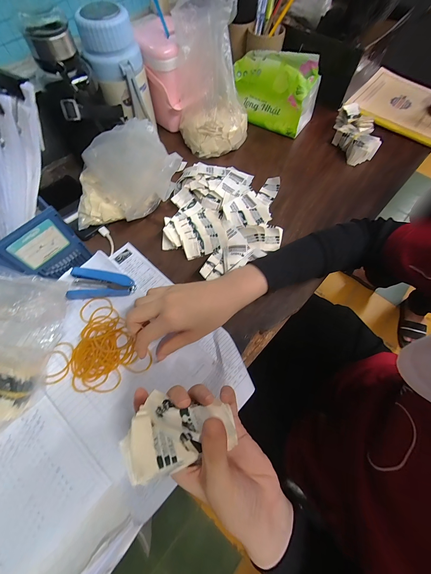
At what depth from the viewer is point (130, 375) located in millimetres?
310

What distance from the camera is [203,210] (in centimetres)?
44.9

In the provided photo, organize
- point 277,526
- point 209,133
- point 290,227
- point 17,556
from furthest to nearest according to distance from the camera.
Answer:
point 209,133
point 290,227
point 17,556
point 277,526

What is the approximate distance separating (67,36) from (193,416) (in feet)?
1.707

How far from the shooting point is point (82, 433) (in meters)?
0.279

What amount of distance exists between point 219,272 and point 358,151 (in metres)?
0.392

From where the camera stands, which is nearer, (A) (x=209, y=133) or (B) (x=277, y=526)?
(B) (x=277, y=526)

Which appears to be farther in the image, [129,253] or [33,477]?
[129,253]

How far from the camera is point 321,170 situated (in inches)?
20.21

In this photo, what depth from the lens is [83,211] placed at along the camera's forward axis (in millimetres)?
421

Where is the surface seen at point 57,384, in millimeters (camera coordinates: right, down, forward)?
(-194, 120, 297)

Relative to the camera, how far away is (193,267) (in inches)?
16.15

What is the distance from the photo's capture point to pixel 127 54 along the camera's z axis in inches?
15.79

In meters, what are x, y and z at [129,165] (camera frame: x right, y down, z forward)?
(-0.129, -0.184, 0.363)

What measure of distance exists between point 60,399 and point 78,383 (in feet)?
0.082

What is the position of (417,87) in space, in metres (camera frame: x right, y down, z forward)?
(0.522, -0.516, 0.623)

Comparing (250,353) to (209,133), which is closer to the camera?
(250,353)

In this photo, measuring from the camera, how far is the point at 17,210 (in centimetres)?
29.7

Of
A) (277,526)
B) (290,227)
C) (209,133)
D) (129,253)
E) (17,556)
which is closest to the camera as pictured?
(277,526)

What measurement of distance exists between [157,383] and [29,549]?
187 millimetres

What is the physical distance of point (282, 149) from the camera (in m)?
0.535

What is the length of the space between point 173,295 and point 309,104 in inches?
20.82

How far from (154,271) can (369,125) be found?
55.1 cm
